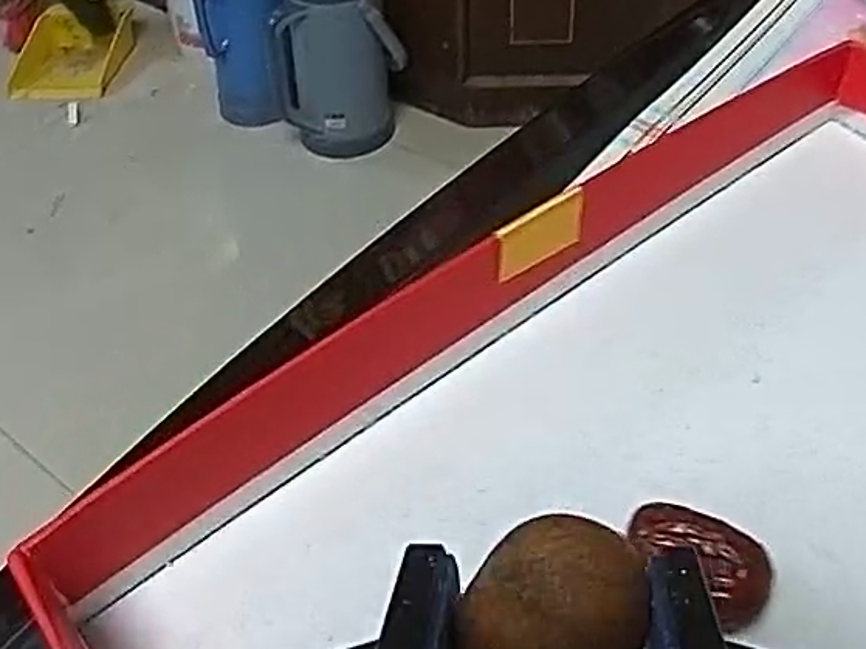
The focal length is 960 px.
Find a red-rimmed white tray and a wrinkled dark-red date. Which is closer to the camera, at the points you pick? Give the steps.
Red-rimmed white tray: at (857, 322), depth: about 21.9 cm
Wrinkled dark-red date: at (736, 567), depth: about 15.4 cm
Depths: 15.4 < 21.9
Closer to the camera: wrinkled dark-red date
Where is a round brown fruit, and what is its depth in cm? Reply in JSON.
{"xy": [556, 603], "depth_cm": 10.6}
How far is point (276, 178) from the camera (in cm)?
147.4
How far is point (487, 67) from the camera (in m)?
1.47
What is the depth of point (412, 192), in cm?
145.6
